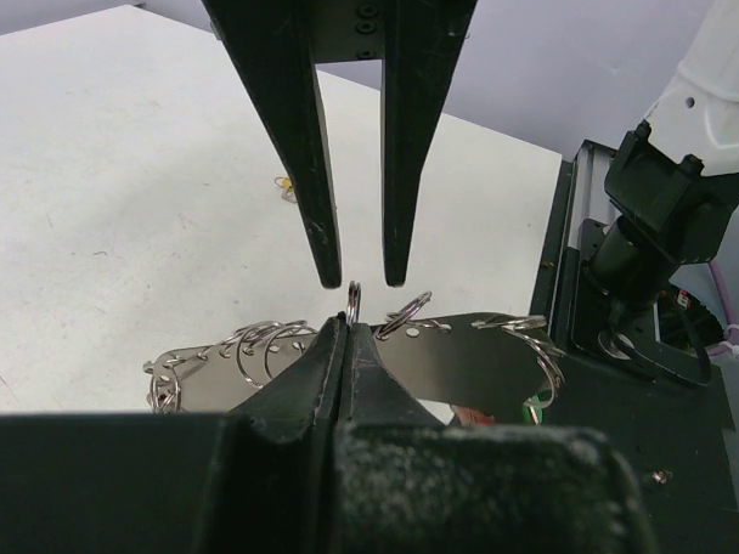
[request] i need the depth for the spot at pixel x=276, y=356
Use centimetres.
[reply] 17.0 cm
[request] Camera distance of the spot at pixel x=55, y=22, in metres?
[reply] 0.641 m
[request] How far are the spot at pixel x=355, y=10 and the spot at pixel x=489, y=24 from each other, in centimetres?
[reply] 60.2 cm
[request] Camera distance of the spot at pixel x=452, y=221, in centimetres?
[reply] 47.6 cm
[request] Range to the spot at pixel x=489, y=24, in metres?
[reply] 0.622 m
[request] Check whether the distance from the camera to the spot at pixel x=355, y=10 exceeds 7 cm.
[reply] yes
